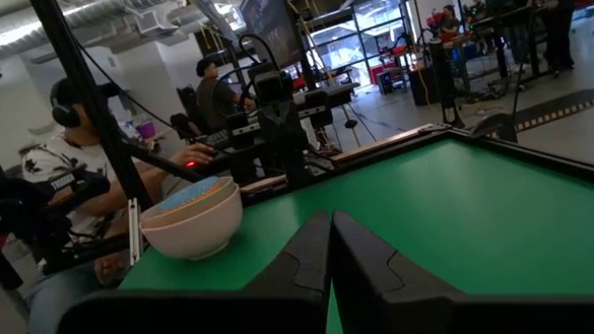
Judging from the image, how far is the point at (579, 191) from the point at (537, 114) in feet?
Roughly 10.3 feet.
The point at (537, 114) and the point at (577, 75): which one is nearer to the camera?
The point at (537, 114).
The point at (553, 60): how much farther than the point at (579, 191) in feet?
Roughly 10.6 feet.
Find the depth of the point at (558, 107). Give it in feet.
Roughly 9.5 feet.
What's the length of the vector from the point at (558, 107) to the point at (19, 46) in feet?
Roughly 18.1 feet.
